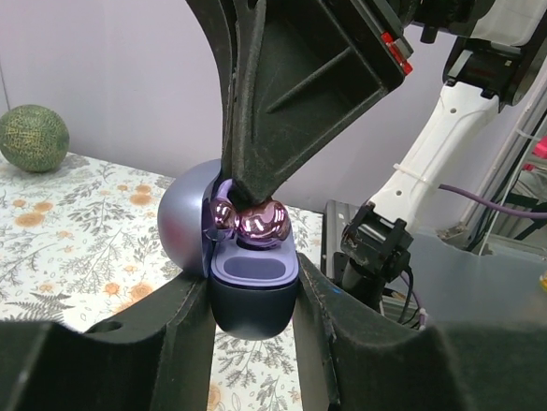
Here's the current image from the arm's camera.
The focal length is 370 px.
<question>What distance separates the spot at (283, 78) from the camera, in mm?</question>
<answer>The camera is 144 mm from the spot at (283, 78).</answer>
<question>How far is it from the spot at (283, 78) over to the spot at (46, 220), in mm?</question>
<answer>Roughly 569 mm in a straight line.</answer>
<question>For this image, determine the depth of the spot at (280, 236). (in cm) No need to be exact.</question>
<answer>Looks like 12 cm.</answer>
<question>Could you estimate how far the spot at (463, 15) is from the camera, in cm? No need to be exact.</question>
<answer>Looks like 25 cm.</answer>
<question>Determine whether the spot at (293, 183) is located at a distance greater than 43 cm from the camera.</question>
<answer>yep</answer>
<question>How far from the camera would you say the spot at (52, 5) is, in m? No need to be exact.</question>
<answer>Close to 0.68 m.</answer>
